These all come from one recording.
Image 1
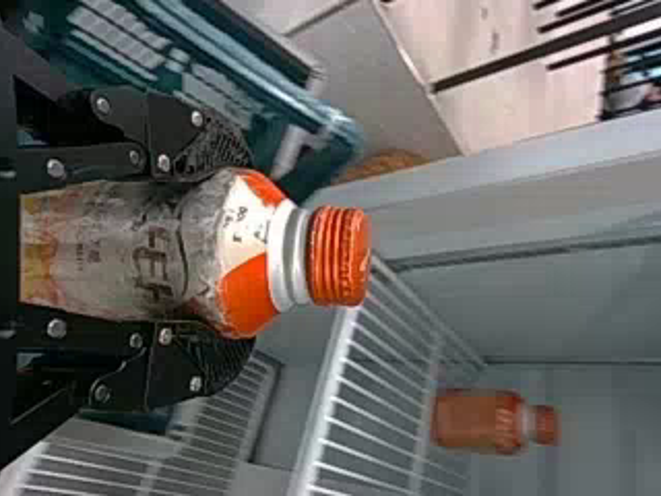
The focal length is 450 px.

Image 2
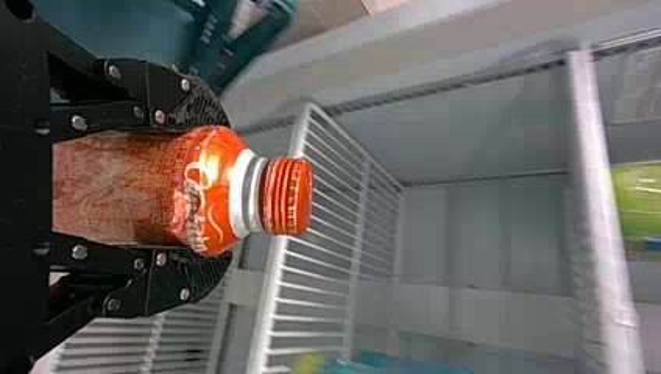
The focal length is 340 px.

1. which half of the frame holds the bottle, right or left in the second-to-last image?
Right.
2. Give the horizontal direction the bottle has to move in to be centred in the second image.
Right.
